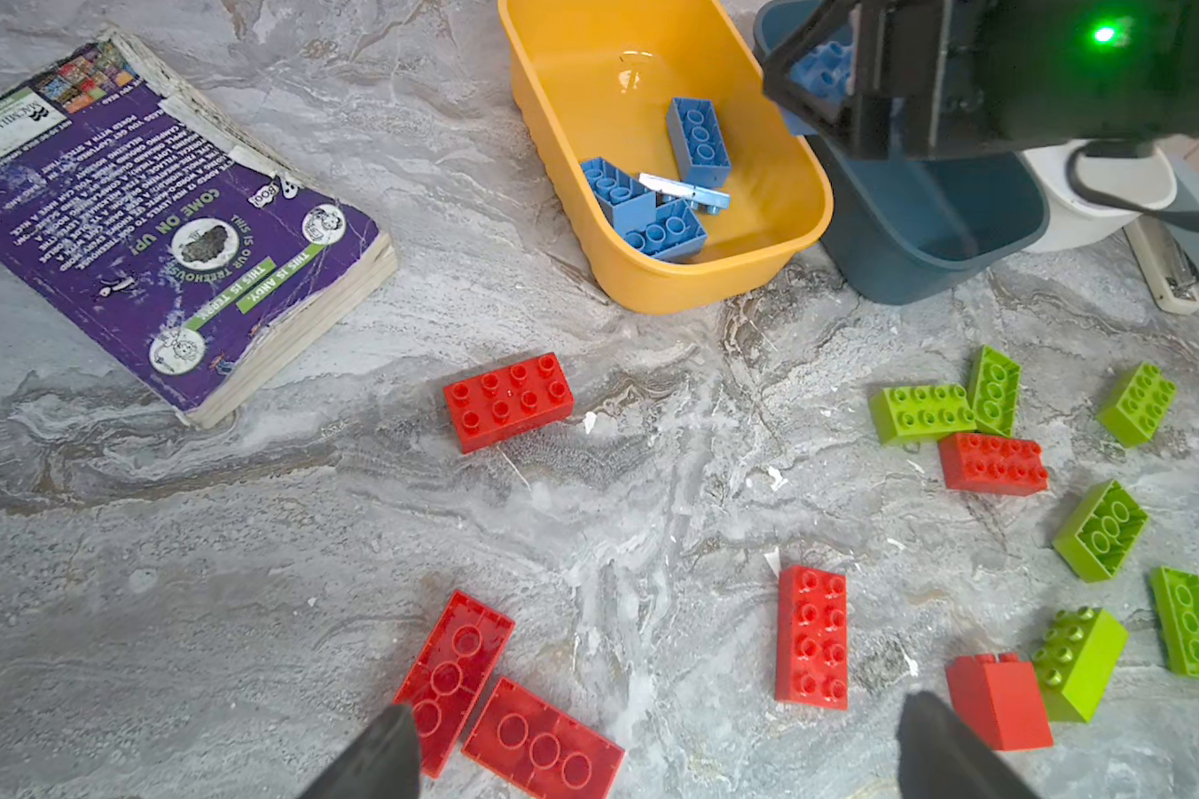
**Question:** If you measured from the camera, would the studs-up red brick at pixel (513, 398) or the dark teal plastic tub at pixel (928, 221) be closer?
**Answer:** It's the studs-up red brick.

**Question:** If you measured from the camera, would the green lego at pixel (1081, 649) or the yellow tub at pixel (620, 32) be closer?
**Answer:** It's the green lego.

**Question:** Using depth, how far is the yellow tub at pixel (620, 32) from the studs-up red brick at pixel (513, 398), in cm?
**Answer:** It comes to 30.3 cm.

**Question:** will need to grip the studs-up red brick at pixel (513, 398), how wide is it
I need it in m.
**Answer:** My estimate is 0.035 m.

